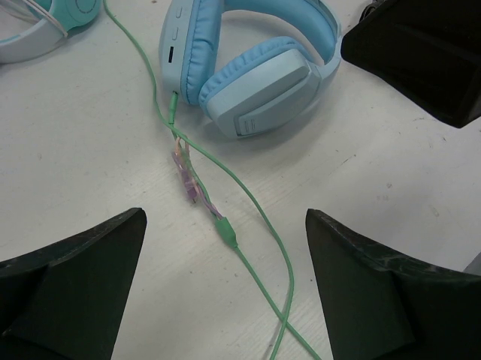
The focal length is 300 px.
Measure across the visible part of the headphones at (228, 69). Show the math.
Physical span ≈ 17.3 cm
Edge pixels: (161, 69), (337, 69)
Span in the image = 337 - 161 = 176 px
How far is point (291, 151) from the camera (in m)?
0.325
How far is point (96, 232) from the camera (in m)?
0.110
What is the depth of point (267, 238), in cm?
28.8
